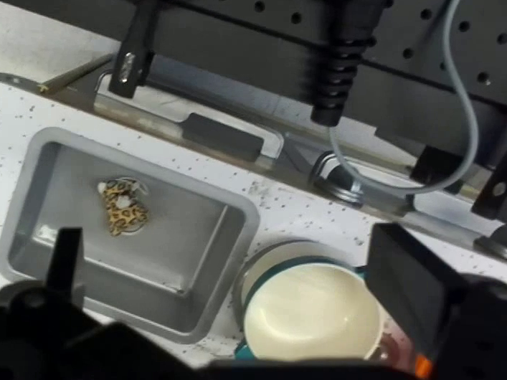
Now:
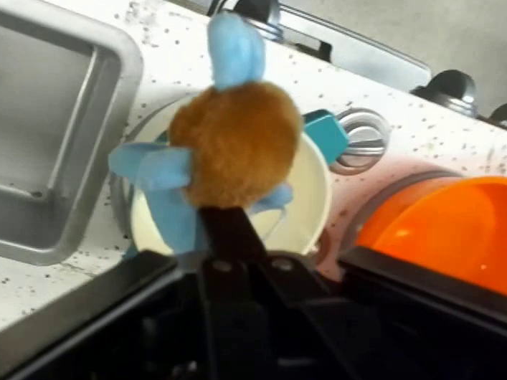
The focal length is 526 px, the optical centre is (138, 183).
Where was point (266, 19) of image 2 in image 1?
[349, 188]
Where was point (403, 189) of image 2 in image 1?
hidden
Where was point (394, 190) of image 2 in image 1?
hidden
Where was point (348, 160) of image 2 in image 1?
hidden
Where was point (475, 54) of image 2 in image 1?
out of view
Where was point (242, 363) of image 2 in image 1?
on the gripper
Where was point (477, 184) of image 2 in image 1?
out of view
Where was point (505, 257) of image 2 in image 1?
out of view
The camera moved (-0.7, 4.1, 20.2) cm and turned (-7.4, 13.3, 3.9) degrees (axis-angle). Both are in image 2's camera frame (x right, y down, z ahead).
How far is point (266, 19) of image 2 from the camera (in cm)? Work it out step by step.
Match in image 1: (349, 188)
Lens distortion: small
Corrected for the turn = (349, 188) rotated by (7.4, -13.3, -3.9) degrees = (216, 112)
Disparity in y = 112 − 19 = 93 px
Pixels from centre = 112 − 183 = -71 px
Depth = (focal length × move down − pixels from centre × move ahead) / disparity = (526 × 4.1 − (-71) × 20.2) / 93 = (2156.6 − (-1434.2)) / 93 = 3590.8 / 93 = 38.6 cm
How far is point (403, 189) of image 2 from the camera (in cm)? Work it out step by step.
Match in image 1: hidden, so can't triangulate
Depth ≈ 40.9 cm
